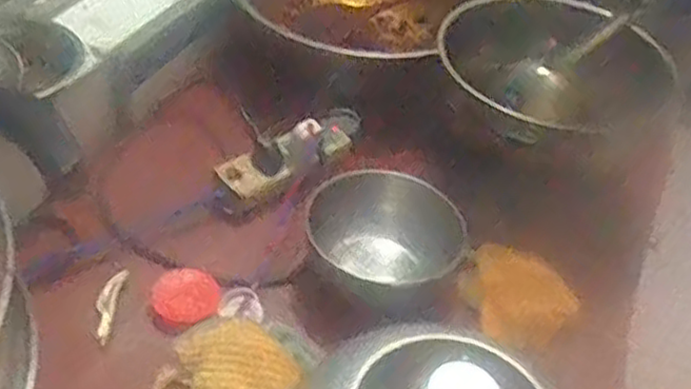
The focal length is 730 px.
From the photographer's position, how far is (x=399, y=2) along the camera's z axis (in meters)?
1.140

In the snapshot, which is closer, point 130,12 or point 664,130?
point 664,130

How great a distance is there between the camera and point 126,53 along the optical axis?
0.883 meters

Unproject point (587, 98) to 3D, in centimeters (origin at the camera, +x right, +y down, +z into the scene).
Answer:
(25.9, -10.3, 79.0)

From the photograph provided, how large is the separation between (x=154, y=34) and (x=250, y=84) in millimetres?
129

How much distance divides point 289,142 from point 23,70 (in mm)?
288

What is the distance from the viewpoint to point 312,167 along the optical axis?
77.8cm

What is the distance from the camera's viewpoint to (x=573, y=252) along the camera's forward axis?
0.834m

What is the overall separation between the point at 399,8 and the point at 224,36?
0.356m

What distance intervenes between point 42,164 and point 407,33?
614 mm

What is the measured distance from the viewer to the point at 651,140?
737mm

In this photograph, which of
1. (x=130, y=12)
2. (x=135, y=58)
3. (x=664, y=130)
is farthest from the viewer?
(x=130, y=12)

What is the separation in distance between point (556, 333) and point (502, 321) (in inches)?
2.11

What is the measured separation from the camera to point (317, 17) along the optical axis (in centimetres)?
122.1

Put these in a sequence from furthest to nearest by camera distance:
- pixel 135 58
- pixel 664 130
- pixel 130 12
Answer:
pixel 130 12, pixel 135 58, pixel 664 130

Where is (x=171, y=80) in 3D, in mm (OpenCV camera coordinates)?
(-216, -141, 904)

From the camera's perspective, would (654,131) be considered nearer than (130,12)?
Yes

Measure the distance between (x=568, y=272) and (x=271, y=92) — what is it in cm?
41.3

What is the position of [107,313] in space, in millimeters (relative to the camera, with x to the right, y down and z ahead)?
(-221, 110, 680)

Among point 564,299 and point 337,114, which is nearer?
point 564,299

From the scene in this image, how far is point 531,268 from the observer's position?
732mm

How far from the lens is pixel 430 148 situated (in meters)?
0.855

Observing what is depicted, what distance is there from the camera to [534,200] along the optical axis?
813 mm
